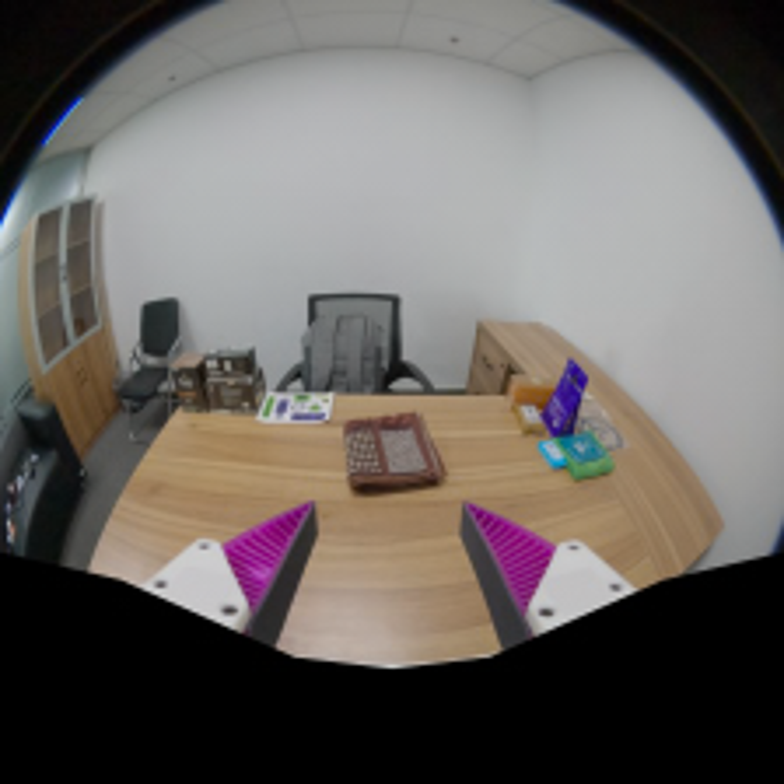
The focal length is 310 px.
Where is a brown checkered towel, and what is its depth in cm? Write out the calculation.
Position in the image: (397, 449)
Endpoints: (349, 454), (433, 448)
Apparent size = sqrt((433 - 349)^2 + (454 - 448)^2) = 84 px
Real size ≈ 17.1 cm
Depth = focal length * real size / apparent size = 310 * 17.1 / 84 = 63.1 cm
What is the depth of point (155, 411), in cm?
180.4
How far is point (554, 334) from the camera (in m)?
1.475
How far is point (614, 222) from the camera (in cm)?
94.1
